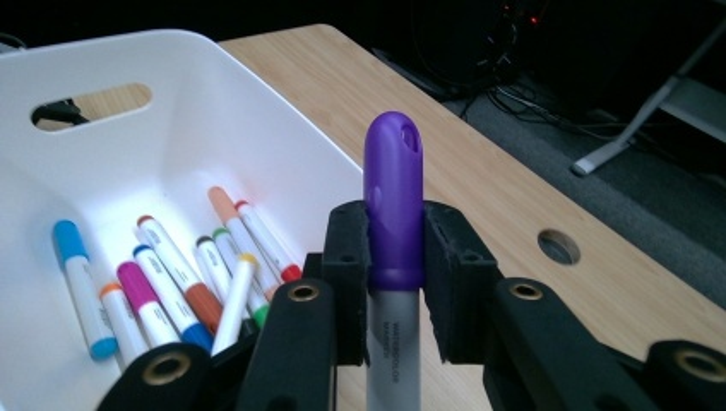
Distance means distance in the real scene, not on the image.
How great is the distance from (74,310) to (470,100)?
180.4cm

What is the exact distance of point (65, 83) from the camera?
261mm

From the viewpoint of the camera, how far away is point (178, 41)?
29.0 centimetres

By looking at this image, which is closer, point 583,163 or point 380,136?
point 380,136

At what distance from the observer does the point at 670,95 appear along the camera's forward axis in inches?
61.02

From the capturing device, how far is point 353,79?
1.842 ft

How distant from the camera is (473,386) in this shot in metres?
0.294

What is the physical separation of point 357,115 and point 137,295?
1.109 feet

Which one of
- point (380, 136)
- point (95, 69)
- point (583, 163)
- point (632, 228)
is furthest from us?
point (583, 163)

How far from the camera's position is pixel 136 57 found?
0.281m

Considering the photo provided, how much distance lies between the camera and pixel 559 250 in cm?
41.0

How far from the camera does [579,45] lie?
1630 millimetres

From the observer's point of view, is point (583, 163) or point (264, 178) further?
point (583, 163)

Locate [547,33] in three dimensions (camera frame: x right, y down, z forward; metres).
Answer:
(0.913, -0.853, 1.816)

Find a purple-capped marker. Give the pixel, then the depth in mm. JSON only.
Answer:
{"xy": [394, 213], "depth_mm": 98}

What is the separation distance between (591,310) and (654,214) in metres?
1.488

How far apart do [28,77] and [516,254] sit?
1.421 ft

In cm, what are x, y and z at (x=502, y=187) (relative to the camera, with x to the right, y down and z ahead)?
(17.4, -2.4, 45.7)
